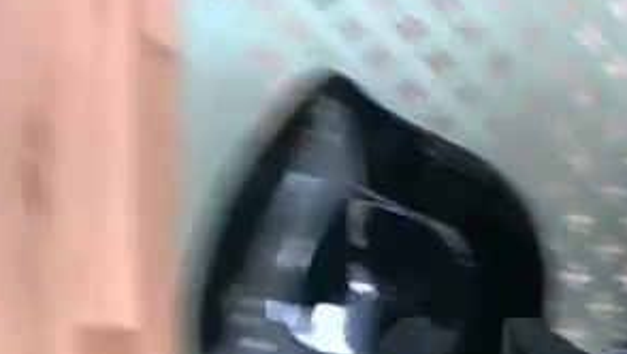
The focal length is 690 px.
I need the actual distance from the glossy black dish at (352, 256) to point (523, 158), not the on-screen one.
5.4 cm.
Depth reading at the glossy black dish at (352, 256)?
15.8 cm.
Could you check if point (9, 163) is closer to the camera than 20 cm? Reply YES or NO.
NO.
What's the straight distance from point (259, 310) over to point (402, 261)?
3.5 cm.
Camera distance of point (576, 137)?
17.4 cm.
